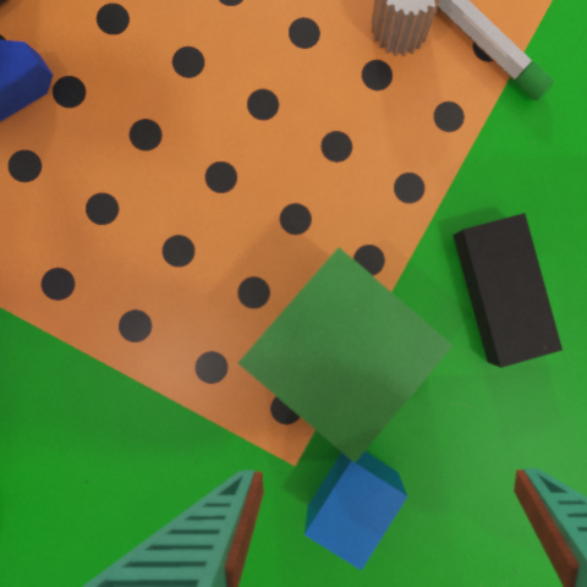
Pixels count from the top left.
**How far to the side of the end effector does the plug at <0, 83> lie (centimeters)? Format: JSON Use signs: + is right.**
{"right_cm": -12.8}

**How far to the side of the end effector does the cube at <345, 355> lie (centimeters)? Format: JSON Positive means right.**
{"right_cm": -1.2}

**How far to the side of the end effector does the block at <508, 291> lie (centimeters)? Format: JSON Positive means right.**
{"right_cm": 4.6}

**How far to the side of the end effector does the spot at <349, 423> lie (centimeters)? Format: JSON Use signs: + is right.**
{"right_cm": -1.1}

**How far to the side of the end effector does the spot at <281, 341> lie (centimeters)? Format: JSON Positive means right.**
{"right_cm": -2.9}

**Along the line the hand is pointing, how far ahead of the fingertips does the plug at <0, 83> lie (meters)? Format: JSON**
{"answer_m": 0.062}

